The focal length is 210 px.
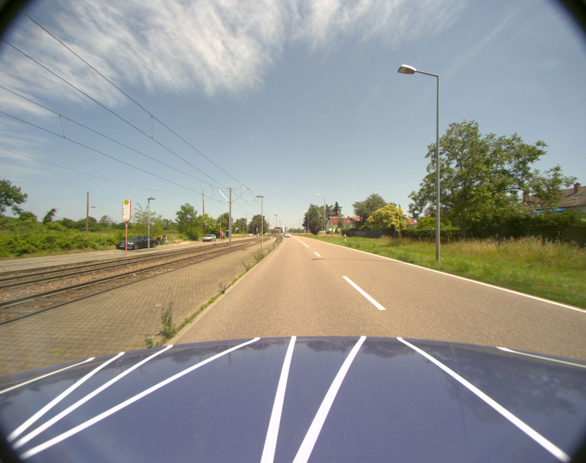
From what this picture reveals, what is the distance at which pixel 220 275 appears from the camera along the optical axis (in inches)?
311

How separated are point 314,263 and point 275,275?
326 cm

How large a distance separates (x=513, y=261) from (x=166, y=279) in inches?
543

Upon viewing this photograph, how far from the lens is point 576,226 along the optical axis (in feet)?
42.5

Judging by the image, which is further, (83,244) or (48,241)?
(83,244)

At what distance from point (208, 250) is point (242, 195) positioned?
8341 millimetres

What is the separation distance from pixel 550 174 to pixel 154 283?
24857mm

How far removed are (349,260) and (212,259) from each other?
8433 millimetres

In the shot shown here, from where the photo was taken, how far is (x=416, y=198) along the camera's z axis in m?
19.5

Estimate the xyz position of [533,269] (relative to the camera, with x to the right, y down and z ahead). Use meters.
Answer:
(8.70, 1.28, 7.47)

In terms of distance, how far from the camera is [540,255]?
8.13 meters

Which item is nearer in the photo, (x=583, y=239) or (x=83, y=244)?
(x=583, y=239)

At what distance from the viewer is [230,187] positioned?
25533mm

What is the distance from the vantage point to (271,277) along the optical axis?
7627 millimetres

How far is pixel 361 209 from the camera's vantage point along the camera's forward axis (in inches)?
2093

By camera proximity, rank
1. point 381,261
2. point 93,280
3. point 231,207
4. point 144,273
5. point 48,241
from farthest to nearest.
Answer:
point 231,207 → point 48,241 → point 381,261 → point 144,273 → point 93,280

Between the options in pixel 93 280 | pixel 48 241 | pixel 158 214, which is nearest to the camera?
pixel 93 280

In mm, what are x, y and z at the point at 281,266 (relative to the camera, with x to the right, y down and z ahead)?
(-618, 1593, 10131)

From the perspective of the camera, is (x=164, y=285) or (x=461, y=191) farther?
(x=461, y=191)

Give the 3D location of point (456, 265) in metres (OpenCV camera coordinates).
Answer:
(6.90, 1.36, 8.74)

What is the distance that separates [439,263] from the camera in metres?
8.87

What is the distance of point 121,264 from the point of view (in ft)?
39.5

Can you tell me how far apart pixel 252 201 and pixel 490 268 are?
22.8 meters
